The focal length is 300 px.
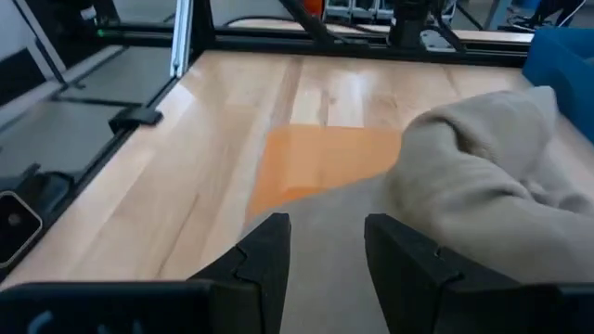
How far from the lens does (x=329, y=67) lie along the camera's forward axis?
1.673 feet

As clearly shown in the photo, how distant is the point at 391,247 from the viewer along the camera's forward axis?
0.08 m

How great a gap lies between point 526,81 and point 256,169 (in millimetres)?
460

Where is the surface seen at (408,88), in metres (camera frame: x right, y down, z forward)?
(0.167, -0.124, 0.455)

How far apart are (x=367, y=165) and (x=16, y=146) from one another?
7.218 feet

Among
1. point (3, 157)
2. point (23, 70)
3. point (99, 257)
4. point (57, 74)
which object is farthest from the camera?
point (57, 74)

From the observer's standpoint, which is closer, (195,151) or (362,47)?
(195,151)

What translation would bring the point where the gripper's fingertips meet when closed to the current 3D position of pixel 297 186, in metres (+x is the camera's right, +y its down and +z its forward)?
(-0.012, -0.002, 0.188)

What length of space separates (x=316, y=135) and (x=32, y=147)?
2042mm

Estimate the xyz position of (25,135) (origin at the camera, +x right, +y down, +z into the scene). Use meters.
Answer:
(-1.644, -0.205, 1.790)

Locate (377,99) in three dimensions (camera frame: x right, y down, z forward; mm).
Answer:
(112, -100, 428)

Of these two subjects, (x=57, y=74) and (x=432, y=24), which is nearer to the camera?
(x=432, y=24)

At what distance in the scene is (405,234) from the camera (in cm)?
8.4

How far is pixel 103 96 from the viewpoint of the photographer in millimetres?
2142

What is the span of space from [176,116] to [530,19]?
3.45 metres

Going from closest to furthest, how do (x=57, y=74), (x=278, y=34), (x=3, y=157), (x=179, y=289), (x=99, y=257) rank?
(x=179, y=289) → (x=99, y=257) → (x=278, y=34) → (x=3, y=157) → (x=57, y=74)

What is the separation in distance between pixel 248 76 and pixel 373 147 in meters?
0.25

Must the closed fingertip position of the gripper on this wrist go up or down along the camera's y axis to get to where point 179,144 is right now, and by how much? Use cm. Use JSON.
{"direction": "up", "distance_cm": 4.8}

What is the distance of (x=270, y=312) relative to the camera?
0.07 meters

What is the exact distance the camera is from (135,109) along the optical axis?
39.4cm

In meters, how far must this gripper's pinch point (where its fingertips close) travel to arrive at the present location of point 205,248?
0.17

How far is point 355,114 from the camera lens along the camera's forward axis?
0.40 m

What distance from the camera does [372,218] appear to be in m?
0.10

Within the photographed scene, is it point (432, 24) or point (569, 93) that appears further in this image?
point (432, 24)

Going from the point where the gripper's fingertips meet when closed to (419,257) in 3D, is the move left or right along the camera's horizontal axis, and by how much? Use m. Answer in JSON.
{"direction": "right", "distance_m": 0.018}

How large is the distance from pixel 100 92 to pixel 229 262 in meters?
2.65

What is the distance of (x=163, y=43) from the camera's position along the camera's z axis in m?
0.56
